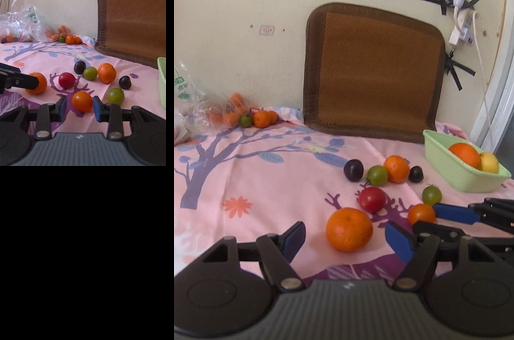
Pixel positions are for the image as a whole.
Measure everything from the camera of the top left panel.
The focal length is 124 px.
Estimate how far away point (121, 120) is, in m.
0.07
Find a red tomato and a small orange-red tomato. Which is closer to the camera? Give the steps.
Red tomato: pixel (66, 80), depth: about 21.1 cm
Small orange-red tomato: pixel (82, 101), depth: about 16.3 cm
Compare the depths: 16.3 < 21.1
Closer to the camera: small orange-red tomato
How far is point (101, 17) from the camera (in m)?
0.45
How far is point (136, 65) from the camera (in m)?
0.34
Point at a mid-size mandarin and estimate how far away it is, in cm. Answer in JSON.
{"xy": [106, 73], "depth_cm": 22.7}
